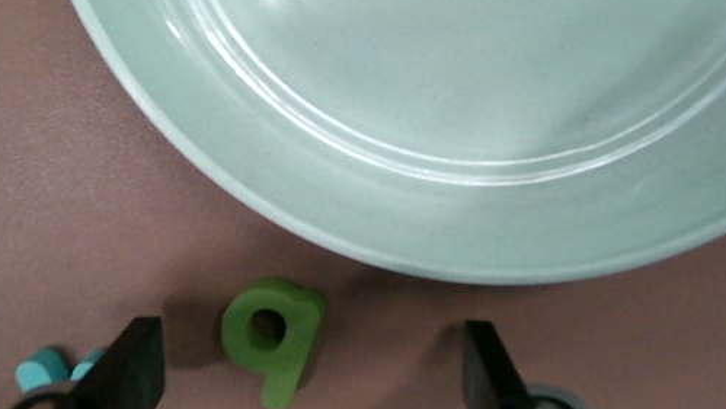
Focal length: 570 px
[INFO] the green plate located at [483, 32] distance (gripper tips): 9.8 cm
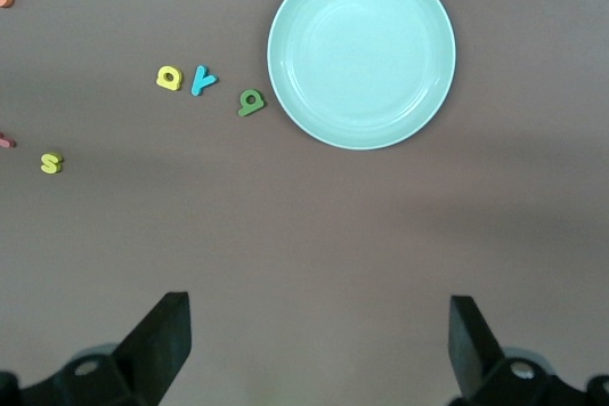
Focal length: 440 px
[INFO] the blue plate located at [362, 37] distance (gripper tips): 36.1 cm
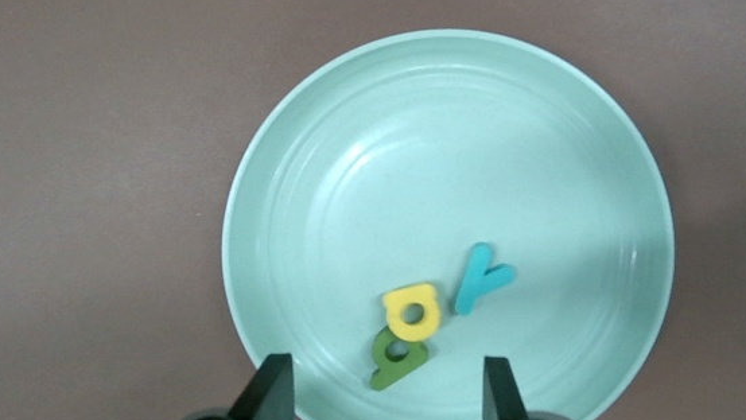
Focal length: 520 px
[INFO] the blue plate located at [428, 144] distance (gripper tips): 11.5 cm
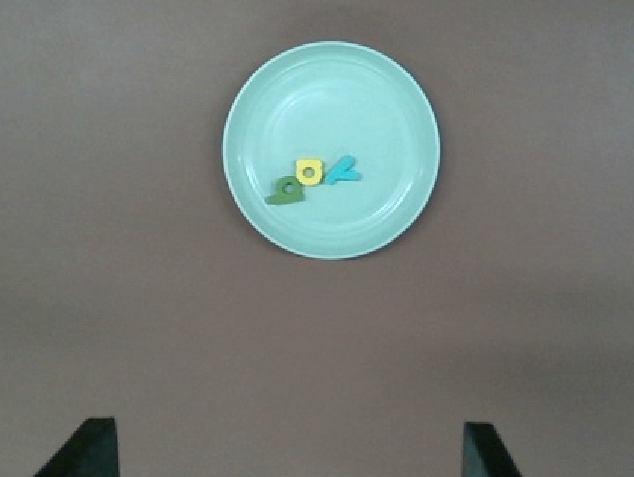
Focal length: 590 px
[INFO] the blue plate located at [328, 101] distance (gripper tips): 42.1 cm
